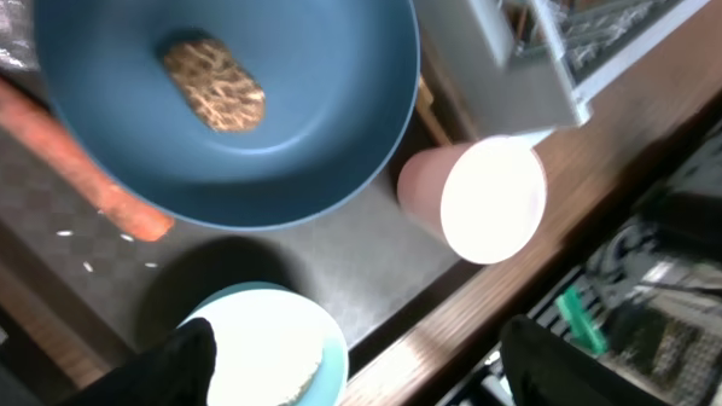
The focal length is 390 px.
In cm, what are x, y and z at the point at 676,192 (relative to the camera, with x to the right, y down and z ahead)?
(29.5, -1.0, 36.4)

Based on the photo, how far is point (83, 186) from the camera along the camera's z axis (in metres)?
0.216

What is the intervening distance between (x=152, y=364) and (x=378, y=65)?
232mm

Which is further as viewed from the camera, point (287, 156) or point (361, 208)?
point (361, 208)

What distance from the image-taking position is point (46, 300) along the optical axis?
0.234m

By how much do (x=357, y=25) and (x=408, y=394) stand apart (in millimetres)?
298

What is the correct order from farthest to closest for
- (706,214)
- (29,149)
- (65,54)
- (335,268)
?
(706,214) → (335,268) → (29,149) → (65,54)

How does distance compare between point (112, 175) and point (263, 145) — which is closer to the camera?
point (112, 175)

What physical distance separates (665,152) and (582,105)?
0.253m

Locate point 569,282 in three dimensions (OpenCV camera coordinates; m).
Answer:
(0.195, 0.074, 0.367)

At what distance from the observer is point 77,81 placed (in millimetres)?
194

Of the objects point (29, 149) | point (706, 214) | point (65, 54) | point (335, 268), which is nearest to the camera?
point (65, 54)

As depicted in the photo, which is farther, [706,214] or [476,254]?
[706,214]

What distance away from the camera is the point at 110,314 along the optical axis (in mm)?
249

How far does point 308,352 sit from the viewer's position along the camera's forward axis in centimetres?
28.4

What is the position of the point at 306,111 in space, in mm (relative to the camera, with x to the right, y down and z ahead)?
(-38, -63, 271)

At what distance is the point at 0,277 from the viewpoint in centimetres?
22.3

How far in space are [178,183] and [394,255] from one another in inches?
6.54

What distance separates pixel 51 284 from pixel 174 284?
0.068 meters

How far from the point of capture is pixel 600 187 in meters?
0.381

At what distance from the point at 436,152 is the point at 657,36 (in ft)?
0.769

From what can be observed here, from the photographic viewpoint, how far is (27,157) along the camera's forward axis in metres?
0.221

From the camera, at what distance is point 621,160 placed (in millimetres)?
385
